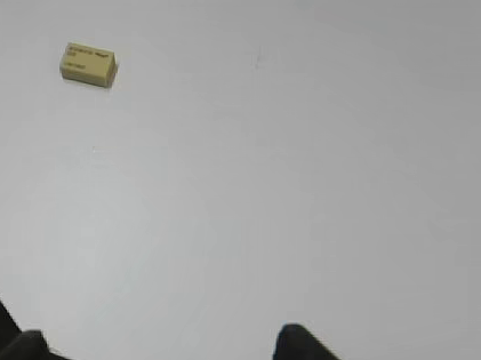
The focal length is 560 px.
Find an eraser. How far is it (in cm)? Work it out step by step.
Pixel: (90, 65)
Endpoints: (61, 59), (115, 71)
Apparent size = √((115 - 61)² + (71 - 59)²) = 55 px
Actual size ≈ 3.5 cm
Depth = focal length · actual size / apparent size = 560 · 3.5 / 55 = 35.6 cm
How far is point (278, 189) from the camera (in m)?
0.34
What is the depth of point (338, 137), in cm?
35.7
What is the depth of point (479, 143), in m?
0.36
